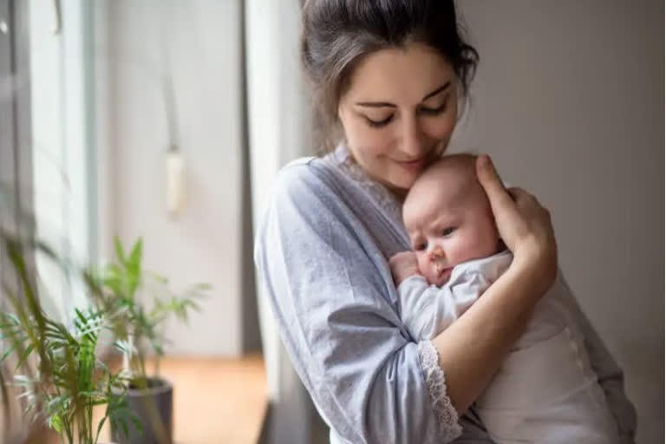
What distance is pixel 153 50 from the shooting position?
7.22ft

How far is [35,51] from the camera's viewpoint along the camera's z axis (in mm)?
1867

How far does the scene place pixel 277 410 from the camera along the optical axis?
2.09 meters

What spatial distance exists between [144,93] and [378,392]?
1.41m

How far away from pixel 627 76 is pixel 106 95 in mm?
1341

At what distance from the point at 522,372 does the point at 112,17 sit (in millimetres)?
1501

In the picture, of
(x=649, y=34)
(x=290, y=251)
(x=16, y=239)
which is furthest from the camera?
(x=649, y=34)

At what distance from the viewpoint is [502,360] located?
115cm

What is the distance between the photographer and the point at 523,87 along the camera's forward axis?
81.8 inches

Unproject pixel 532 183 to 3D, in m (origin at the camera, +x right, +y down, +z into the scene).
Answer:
(0.50, -0.10, 2.11)

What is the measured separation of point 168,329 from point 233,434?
0.53m

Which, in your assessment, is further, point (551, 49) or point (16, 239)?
point (551, 49)

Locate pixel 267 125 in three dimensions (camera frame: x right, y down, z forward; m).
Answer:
(-0.15, -0.22, 1.89)

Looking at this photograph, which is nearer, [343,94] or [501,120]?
[343,94]

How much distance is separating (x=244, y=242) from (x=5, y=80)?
3.34 ft

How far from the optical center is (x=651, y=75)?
2.08 metres

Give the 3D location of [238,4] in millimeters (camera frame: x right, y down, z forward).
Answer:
(-246, -568, 2217)

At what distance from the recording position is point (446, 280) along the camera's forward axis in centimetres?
126

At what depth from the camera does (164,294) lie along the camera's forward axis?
225 centimetres

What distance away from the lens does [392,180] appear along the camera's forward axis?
134cm

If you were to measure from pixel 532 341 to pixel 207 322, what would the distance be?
1333 millimetres

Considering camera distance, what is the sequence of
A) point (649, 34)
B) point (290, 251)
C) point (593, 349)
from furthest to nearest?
point (649, 34), point (593, 349), point (290, 251)

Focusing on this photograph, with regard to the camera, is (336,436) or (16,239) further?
(336,436)
